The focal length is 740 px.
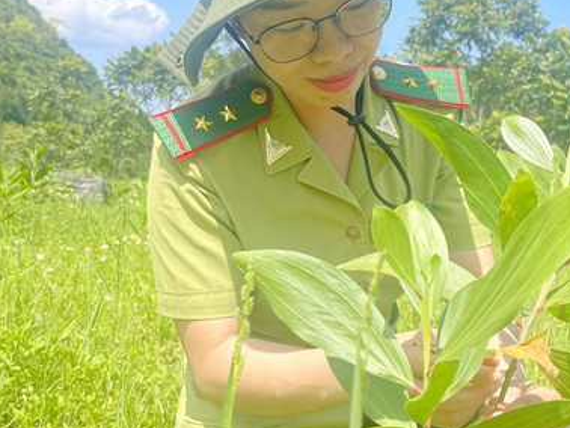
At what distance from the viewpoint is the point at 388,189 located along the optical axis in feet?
4.41

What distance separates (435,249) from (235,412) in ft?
2.47

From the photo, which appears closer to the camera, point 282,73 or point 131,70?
point 282,73

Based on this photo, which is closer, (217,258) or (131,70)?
(217,258)

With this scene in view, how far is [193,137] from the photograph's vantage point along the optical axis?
1.25 metres

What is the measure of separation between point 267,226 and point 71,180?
363 inches

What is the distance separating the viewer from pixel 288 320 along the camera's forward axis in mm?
512

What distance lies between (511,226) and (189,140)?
0.81 metres

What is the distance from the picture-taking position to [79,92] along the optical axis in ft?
120

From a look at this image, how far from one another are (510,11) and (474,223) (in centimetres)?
2471

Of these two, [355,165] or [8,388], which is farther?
[8,388]

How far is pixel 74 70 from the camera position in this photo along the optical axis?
4218 centimetres

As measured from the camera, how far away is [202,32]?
1.13m

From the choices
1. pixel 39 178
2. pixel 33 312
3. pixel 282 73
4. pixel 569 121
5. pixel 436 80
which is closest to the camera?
pixel 282 73

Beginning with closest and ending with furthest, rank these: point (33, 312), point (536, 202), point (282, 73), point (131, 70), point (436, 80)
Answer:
point (536, 202) < point (282, 73) < point (436, 80) < point (33, 312) < point (131, 70)

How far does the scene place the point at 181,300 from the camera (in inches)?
46.0

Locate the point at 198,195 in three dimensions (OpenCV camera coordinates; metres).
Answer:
(-0.14, -0.03, 1.25)

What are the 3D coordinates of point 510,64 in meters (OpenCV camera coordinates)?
(6.52, -4.32, 21.27)

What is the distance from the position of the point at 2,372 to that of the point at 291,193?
0.85 m

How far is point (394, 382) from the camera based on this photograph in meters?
0.55

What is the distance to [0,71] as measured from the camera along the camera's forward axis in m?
27.8

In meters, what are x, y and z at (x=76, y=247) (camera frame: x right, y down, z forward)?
(-0.90, 0.15, 3.30)

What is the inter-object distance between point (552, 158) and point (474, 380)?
9.3 inches
